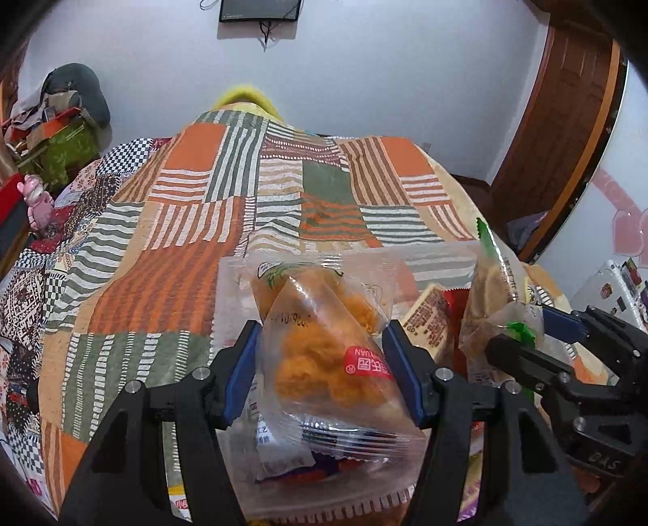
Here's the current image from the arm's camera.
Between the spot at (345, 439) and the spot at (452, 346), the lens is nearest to the spot at (345, 439).
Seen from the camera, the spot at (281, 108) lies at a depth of 1.222 metres.
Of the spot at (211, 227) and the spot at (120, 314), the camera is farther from the spot at (211, 227).
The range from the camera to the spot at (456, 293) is 0.162 metres.
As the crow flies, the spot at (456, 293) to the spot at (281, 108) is 1.438 metres.
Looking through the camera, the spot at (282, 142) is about 0.581 metres away.
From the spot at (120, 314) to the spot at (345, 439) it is 0.253 metres.
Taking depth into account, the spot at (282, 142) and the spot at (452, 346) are 0.600 metres apart.
